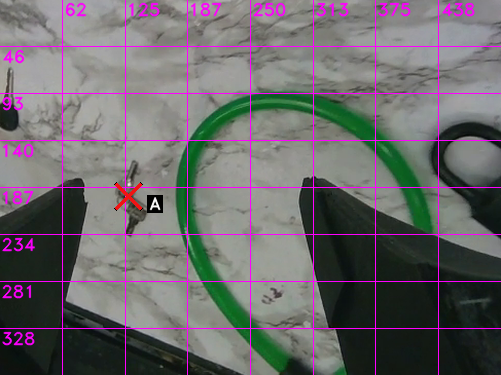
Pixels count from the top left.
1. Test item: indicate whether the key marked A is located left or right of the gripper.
The answer is left.
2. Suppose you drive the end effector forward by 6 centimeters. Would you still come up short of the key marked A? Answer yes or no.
yes
